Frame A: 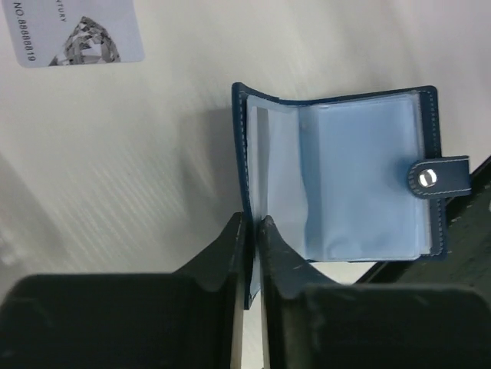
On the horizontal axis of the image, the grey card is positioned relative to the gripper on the left.
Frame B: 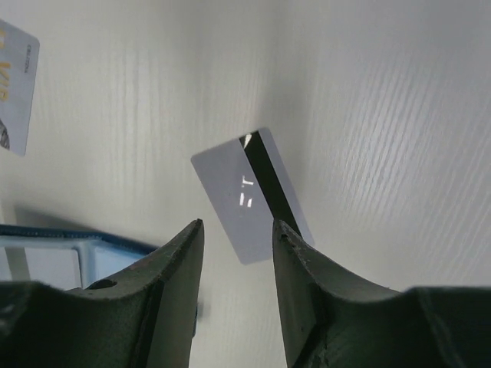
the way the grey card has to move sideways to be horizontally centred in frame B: right.
